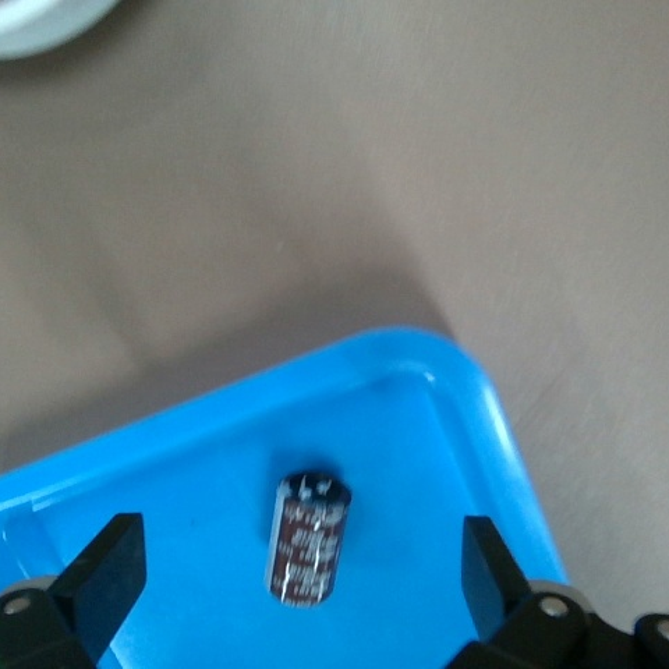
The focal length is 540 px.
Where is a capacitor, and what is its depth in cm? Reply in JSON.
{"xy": [310, 540], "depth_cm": 20.5}
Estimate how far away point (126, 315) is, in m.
0.23
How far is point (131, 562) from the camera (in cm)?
14.2
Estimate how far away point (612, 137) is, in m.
0.19
